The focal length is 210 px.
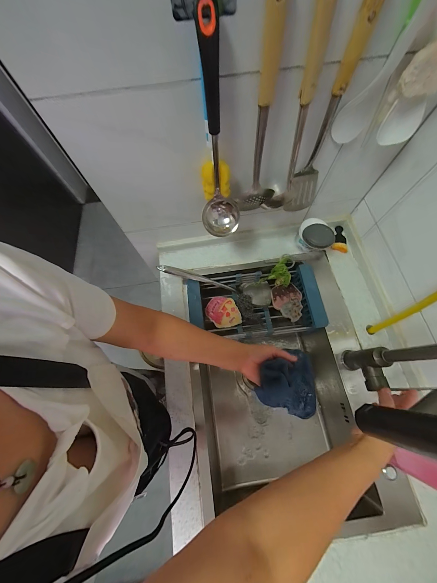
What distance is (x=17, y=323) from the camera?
189 millimetres

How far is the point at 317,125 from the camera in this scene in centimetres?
37.9

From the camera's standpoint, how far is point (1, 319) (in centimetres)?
18.0

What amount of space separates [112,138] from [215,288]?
464mm

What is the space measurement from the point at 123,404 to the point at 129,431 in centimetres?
3.5

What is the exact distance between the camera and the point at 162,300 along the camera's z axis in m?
0.644

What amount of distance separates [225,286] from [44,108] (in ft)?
1.705

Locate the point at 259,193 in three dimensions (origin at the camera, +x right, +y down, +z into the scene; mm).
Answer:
(88, -211, 463)

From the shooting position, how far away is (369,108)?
370 millimetres

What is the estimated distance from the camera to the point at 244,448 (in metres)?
0.654

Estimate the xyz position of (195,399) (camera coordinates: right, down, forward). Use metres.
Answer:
(-0.080, 0.375, 0.746)

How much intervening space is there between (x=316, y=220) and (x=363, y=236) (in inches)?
5.82

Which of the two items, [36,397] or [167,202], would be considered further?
[167,202]

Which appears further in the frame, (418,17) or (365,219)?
(365,219)

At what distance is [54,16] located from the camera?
10.47 inches

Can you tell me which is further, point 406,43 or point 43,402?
point 406,43

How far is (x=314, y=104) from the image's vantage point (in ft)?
1.115

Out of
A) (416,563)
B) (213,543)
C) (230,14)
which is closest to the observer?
(213,543)

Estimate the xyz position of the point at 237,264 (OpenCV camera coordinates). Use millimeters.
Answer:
(60, -83, 664)

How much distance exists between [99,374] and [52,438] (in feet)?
0.264

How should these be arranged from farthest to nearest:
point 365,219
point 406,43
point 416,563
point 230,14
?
point 365,219
point 416,563
point 406,43
point 230,14

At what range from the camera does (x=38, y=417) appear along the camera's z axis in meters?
0.188

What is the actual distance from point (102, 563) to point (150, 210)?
22.43 inches
